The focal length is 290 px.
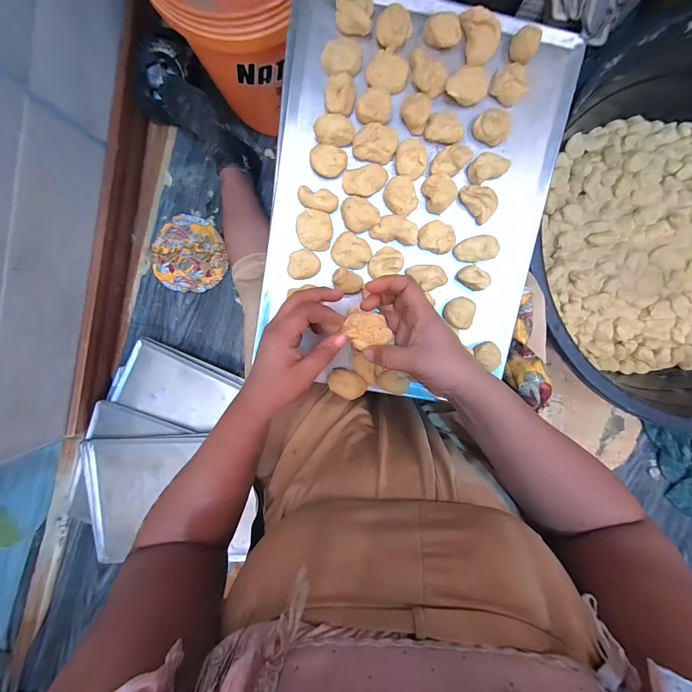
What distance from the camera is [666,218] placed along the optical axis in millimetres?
634

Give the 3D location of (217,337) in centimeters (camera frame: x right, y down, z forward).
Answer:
(-34.4, -2.4, 77.8)

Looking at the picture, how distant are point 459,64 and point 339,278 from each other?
287 millimetres

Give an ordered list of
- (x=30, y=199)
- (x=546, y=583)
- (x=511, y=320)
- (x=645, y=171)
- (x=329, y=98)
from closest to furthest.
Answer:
(x=546, y=583) → (x=329, y=98) → (x=511, y=320) → (x=30, y=199) → (x=645, y=171)

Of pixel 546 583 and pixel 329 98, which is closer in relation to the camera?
pixel 546 583

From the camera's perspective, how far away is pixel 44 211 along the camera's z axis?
1.761 ft

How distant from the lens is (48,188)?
20.86 inches

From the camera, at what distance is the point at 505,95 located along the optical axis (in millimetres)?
338

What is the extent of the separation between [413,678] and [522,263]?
403 mm

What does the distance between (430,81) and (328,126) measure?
0.420 ft

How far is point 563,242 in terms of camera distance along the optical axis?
0.67 m

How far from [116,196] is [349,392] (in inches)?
28.14

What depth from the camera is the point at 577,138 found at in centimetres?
62.8

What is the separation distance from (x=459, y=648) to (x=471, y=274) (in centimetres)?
33.8

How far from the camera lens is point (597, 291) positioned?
66.4cm

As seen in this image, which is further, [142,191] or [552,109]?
[142,191]

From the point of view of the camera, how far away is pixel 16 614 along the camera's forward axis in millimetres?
883

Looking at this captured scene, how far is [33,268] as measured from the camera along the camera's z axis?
54.7cm

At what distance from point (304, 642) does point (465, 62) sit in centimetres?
55.5

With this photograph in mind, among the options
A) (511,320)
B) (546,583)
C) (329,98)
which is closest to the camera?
(546,583)

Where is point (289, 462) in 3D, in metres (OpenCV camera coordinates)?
(-0.079, 0.163, 0.409)

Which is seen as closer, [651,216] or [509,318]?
[509,318]

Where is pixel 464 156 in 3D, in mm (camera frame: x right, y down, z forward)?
(137, -219, 336)
